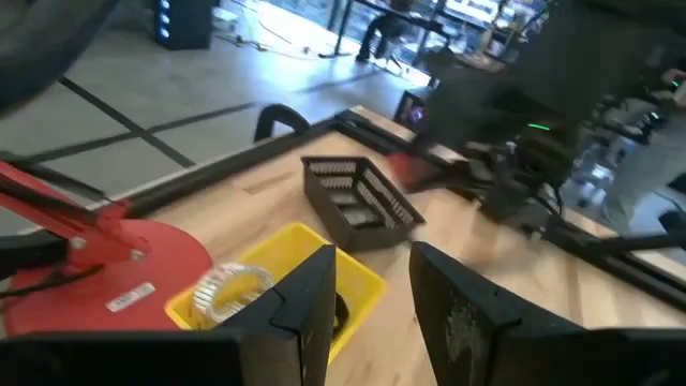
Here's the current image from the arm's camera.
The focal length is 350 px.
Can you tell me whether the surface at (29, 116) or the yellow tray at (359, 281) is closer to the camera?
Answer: The yellow tray at (359, 281).
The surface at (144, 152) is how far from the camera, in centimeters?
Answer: 186.6 centimeters.
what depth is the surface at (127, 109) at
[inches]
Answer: 85.1 inches.
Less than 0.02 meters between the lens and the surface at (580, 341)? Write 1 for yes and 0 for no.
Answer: 0
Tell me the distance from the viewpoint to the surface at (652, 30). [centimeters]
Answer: 18.7 centimeters.
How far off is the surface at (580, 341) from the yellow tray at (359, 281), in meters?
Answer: 0.301 meters.
